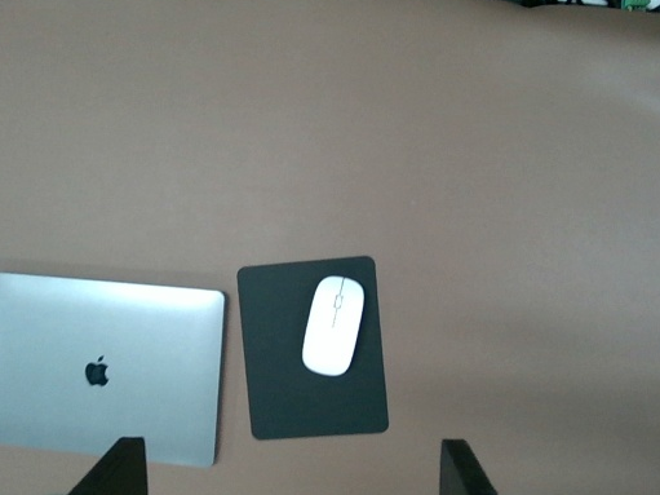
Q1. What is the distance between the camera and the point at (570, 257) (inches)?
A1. 22.6 inches

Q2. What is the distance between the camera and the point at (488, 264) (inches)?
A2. 22.8 inches

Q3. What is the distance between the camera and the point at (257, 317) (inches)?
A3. 23.3 inches

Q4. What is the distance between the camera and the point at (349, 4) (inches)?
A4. 23.7 inches

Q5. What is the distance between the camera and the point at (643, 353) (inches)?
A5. 22.3 inches

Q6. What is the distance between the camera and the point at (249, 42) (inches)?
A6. 23.9 inches

